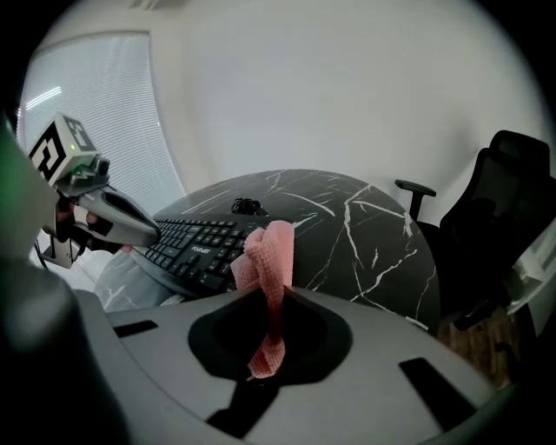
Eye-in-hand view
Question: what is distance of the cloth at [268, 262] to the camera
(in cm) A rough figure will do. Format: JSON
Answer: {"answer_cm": 8}

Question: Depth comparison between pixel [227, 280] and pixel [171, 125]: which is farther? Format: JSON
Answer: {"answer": "pixel [171, 125]"}

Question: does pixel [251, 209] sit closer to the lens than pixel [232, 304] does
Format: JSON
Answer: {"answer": false}

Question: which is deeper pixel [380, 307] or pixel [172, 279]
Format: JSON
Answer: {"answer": "pixel [172, 279]"}

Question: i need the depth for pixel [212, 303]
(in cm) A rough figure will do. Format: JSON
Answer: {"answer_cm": 7}

